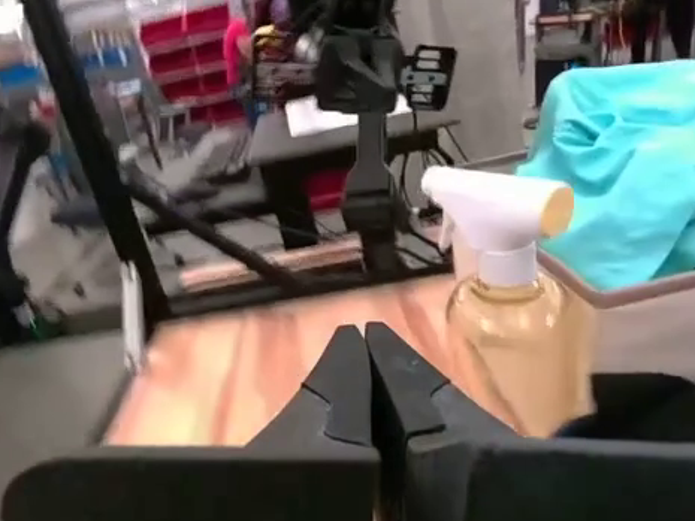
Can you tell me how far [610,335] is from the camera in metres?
0.29

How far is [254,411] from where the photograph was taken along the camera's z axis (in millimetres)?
558

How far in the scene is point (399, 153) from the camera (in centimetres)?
107.9

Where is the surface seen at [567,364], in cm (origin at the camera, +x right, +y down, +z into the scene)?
(12.7, 6.1, 29.0)

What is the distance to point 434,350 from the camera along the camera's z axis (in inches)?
24.10

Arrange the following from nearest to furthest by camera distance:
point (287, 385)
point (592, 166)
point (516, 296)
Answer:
point (516, 296), point (592, 166), point (287, 385)

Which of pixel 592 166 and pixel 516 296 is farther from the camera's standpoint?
pixel 592 166

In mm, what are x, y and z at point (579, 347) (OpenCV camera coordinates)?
(134, 51, 292)

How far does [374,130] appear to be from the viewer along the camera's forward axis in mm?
705

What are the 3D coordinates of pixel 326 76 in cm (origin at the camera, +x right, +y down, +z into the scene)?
(-1.9, -15.6, 40.9)

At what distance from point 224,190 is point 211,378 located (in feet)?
2.30

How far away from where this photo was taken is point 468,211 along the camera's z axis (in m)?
0.27

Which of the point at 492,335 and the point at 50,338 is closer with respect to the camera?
the point at 492,335

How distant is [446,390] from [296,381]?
547 mm

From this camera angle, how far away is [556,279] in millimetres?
307

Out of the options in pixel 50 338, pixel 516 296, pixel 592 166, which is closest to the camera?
pixel 516 296

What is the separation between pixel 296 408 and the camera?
0.07 m

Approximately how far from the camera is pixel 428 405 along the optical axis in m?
0.07

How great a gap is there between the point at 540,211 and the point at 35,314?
2.834 ft

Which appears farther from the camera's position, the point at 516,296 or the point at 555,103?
the point at 555,103

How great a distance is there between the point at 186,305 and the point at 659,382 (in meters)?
0.68

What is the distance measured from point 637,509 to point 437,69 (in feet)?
1.51

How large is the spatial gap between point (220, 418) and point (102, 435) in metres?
0.15
